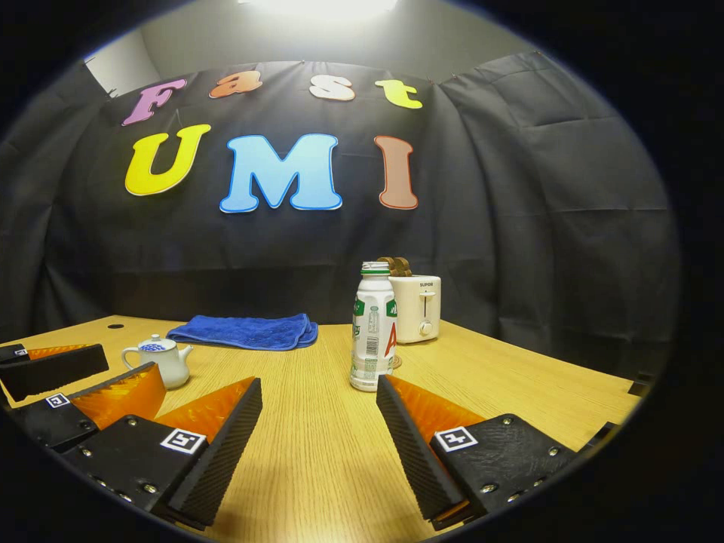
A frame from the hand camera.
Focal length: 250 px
Q: What's the as-the-crow-flies distance from the toaster at 418,308 to the spot at 286,345?
A: 29.3 centimetres
